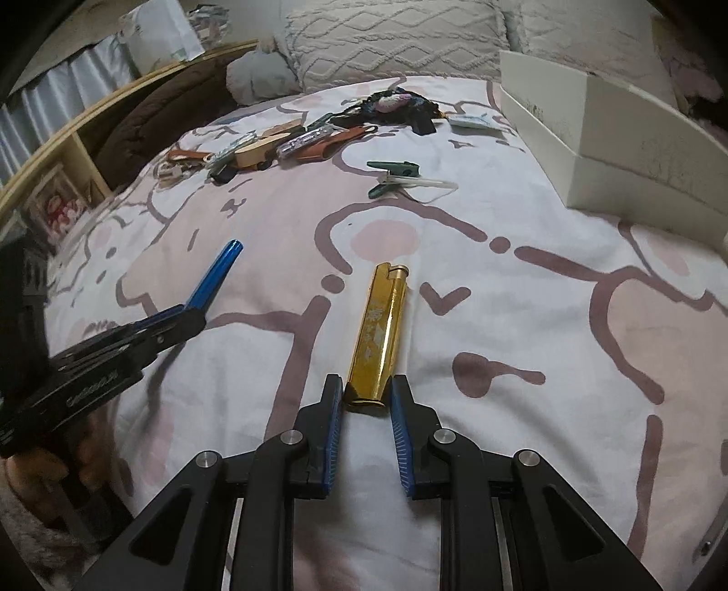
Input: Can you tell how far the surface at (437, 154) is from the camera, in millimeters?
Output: 242
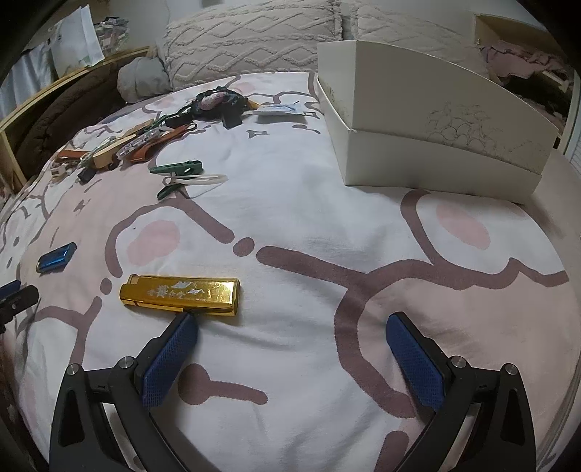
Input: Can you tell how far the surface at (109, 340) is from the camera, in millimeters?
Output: 89
